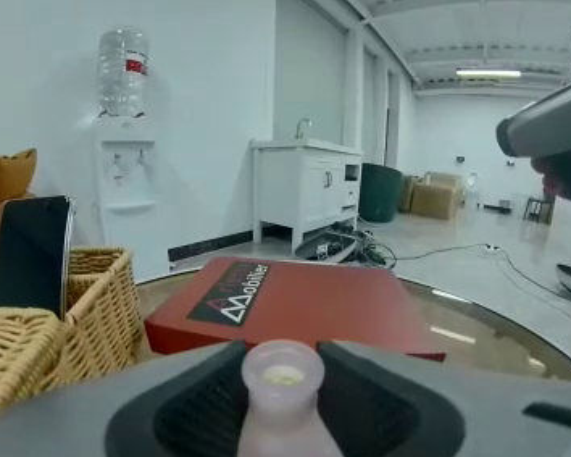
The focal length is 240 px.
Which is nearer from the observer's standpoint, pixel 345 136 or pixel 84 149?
pixel 84 149

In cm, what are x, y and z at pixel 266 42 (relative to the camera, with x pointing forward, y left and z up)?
(158.7, 14.0, 141.3)

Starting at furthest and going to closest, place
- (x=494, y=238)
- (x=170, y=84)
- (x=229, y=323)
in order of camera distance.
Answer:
(x=494, y=238) > (x=170, y=84) > (x=229, y=323)

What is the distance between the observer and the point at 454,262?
59.89 inches

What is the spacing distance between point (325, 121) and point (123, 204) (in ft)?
6.974

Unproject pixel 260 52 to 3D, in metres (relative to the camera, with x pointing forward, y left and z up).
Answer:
(1.564, 0.183, 1.299)

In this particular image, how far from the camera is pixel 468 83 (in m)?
3.367

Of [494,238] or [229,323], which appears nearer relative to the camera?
[229,323]

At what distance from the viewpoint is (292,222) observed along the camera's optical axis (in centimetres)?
156.0

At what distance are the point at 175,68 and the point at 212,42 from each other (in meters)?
0.335

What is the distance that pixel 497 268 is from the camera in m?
1.407

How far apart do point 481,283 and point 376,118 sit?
9.405 ft

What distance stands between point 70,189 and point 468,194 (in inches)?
202.51

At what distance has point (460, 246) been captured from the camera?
1845 millimetres

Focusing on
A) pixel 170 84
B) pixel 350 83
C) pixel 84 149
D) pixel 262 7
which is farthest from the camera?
pixel 350 83

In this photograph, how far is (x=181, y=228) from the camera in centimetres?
136.7

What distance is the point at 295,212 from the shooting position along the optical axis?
1529mm

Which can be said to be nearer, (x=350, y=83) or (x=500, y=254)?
(x=500, y=254)

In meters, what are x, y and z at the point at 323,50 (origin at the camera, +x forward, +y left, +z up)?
(2.209, -0.398, 1.863)

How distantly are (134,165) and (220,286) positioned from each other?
3.046 ft

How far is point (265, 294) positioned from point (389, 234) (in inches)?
81.31

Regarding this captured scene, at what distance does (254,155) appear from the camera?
1.692m

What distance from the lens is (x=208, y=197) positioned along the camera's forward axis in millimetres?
1482
